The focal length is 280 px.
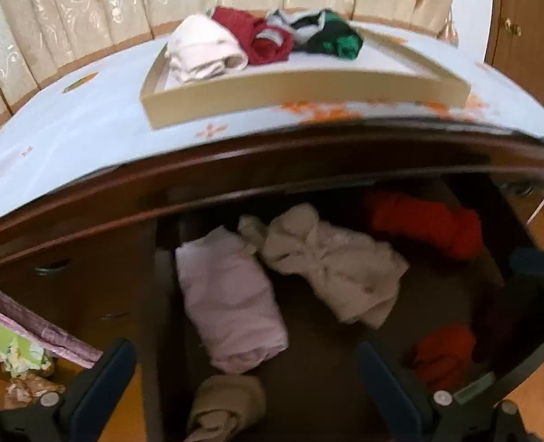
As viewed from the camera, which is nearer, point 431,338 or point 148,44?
point 431,338

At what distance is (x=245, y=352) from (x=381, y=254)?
0.144m

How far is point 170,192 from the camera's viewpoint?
165 millimetres

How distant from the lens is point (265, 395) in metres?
0.186

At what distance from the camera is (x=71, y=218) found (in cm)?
15.4

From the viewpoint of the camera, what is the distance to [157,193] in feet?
0.534

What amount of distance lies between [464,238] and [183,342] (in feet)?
0.868

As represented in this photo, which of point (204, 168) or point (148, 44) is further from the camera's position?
point (148, 44)

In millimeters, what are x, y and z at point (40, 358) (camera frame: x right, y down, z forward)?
(-630, 350, 482)

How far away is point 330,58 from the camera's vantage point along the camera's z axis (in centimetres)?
26.2

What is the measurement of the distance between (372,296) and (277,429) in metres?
0.131

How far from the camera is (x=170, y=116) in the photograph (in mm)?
164

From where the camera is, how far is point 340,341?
21.5 centimetres

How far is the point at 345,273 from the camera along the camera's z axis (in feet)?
0.727

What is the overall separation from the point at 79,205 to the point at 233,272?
0.484 ft

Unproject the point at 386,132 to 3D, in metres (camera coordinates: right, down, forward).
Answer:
(0.074, -0.059, 0.162)

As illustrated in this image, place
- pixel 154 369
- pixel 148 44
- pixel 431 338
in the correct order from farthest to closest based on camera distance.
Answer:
pixel 148 44
pixel 431 338
pixel 154 369

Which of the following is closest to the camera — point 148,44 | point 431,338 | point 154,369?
point 154,369

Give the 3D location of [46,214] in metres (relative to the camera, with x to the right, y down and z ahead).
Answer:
(-0.150, -0.011, 0.141)

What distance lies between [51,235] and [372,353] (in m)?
0.220

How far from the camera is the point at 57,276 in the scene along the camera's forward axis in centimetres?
22.6

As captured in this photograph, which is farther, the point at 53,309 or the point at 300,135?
the point at 53,309

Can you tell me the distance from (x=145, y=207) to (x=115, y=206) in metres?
0.021
